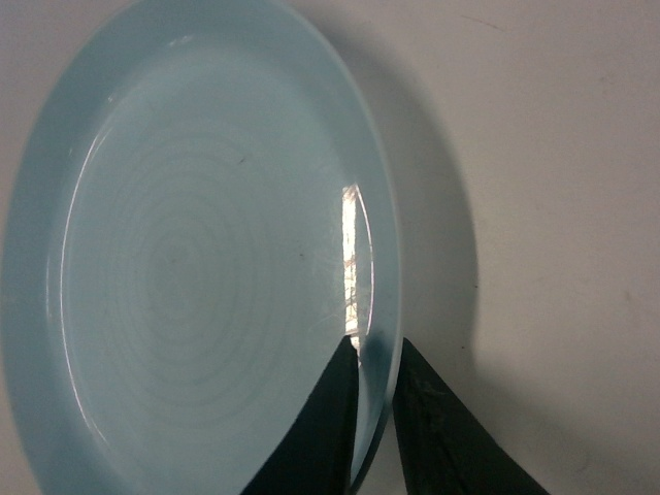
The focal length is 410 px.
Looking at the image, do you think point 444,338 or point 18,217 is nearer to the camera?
point 444,338

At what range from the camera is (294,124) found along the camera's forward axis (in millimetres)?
117

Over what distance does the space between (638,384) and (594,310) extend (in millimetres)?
16

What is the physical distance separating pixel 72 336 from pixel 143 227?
59 millimetres

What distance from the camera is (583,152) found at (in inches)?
3.39

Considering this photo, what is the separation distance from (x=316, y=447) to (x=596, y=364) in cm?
6.1

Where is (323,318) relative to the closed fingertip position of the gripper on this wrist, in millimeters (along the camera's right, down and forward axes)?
(-13, -7, 9)

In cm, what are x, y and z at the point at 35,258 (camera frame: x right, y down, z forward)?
(-12.2, 0.1, 16.6)

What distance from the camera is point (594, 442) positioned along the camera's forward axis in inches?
3.35

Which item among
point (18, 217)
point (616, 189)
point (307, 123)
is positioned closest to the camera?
point (616, 189)

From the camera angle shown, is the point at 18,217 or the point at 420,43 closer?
the point at 420,43

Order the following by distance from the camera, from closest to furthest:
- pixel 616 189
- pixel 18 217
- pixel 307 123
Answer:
pixel 616 189, pixel 307 123, pixel 18 217

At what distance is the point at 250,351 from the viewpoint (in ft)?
0.41

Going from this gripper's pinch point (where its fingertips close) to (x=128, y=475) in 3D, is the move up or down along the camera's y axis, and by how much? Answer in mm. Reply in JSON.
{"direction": "down", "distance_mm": 57}

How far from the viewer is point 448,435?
0.223 ft

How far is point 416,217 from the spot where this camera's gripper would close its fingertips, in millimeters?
34

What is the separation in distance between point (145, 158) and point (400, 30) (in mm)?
100

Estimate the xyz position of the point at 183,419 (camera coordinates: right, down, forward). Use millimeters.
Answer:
(-52, 55, 139)

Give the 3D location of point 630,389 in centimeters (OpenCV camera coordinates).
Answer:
(5.9, 2.6, 8.2)

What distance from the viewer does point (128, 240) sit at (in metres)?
0.15

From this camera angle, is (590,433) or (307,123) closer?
(590,433)

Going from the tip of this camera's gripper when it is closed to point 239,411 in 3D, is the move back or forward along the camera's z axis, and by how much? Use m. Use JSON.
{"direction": "forward", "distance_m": 0.025}

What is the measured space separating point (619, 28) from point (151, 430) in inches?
6.93

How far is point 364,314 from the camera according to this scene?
10.4 centimetres

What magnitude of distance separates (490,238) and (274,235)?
59mm

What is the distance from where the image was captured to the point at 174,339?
14.2 centimetres

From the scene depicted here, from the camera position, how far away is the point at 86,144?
161 millimetres
